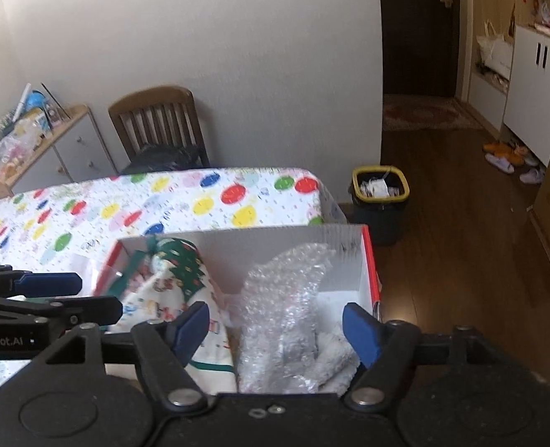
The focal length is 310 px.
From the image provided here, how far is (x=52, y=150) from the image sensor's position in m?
0.979

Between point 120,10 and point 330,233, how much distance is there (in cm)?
124.0

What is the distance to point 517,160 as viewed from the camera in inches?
63.87

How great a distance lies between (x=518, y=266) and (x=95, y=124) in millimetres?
2108

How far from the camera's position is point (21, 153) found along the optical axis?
2.795 ft

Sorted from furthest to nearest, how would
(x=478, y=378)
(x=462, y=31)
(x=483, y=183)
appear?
(x=462, y=31) > (x=483, y=183) > (x=478, y=378)

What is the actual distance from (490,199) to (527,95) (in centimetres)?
83.2

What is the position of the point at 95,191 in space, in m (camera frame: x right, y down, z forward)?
(-0.418, -0.078, 0.633)

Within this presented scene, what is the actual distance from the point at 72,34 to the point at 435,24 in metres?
2.668

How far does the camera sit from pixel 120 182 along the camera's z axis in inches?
25.20

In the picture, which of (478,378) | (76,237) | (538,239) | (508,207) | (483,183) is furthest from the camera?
(483,183)

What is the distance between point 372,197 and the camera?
47.31 inches

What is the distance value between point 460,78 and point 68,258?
3079mm

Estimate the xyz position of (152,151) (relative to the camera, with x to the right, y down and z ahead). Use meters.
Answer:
(-0.531, -0.318, 1.255)

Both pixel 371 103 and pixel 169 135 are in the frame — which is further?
pixel 169 135

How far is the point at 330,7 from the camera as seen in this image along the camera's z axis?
90.0cm

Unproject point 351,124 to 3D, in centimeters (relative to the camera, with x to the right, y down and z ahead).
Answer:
(31.6, -41.5, 122.1)

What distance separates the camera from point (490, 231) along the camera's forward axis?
130.1 centimetres

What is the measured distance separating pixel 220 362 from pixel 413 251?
1.260 m

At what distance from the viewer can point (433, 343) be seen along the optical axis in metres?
0.080

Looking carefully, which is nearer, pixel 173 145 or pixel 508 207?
pixel 173 145

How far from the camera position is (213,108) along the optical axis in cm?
121.1

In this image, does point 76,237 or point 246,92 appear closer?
point 76,237
